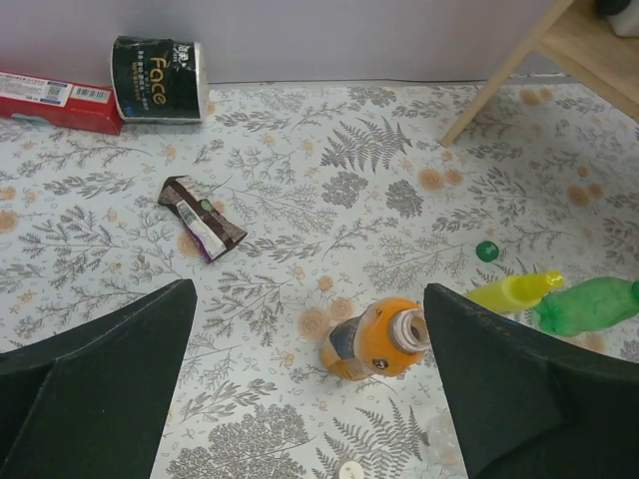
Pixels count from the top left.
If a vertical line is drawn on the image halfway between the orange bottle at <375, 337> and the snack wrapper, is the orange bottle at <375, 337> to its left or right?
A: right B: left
A: right
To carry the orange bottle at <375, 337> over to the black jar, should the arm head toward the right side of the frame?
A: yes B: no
B: no
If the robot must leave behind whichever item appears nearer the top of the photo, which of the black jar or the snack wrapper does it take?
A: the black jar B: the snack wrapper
B: the snack wrapper
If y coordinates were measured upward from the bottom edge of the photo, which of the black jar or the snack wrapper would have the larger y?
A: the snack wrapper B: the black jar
B: the black jar
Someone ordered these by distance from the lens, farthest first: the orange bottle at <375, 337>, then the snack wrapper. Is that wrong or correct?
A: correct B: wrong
B: wrong
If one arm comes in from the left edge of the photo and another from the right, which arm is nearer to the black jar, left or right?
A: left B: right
A: left
